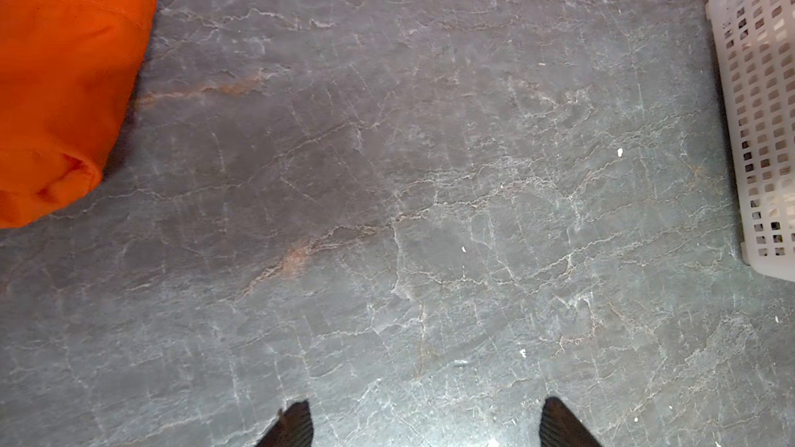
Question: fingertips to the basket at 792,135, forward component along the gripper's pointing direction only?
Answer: 21.1 cm

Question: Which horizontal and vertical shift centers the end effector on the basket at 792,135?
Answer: 30.2 cm to the right, 2.5 cm up

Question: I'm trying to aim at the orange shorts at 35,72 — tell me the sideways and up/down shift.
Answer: 17.2 cm to the left, 7.7 cm up

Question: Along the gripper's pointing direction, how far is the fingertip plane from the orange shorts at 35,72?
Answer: 10.4 cm

